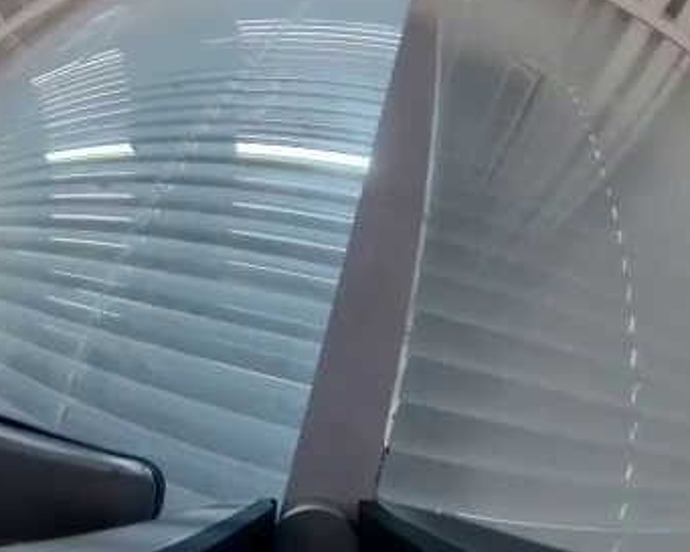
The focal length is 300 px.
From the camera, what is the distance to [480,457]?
0.131 m

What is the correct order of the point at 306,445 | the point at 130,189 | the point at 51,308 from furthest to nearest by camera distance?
the point at 130,189 > the point at 51,308 > the point at 306,445

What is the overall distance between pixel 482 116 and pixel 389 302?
0.235 m

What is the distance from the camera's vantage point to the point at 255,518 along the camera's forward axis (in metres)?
0.071

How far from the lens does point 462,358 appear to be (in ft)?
0.512

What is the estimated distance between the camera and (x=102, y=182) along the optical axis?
0.722ft

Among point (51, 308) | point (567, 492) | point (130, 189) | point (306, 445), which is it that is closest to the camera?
point (306, 445)

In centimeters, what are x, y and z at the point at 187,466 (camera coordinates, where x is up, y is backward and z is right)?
(-9.5, -12.3, -8.1)

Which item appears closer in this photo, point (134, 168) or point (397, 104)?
point (397, 104)

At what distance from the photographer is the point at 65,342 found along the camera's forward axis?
15.3 centimetres

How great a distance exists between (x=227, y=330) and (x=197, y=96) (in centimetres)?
24.9

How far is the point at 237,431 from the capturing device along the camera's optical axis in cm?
13.4

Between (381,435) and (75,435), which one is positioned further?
(75,435)

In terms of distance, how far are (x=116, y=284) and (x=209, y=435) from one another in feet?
0.401

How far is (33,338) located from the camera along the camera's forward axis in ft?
0.503

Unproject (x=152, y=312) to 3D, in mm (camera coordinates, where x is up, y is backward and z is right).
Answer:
(-18, -165, -116)

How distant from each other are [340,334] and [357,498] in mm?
61

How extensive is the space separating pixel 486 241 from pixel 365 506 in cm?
17.0

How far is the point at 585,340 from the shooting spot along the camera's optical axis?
0.540 feet

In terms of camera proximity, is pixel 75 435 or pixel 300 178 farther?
pixel 300 178

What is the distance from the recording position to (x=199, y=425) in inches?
5.29

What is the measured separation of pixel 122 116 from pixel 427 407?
0.380 metres

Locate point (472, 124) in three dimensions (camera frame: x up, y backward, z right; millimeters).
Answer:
(132, -254, 108)
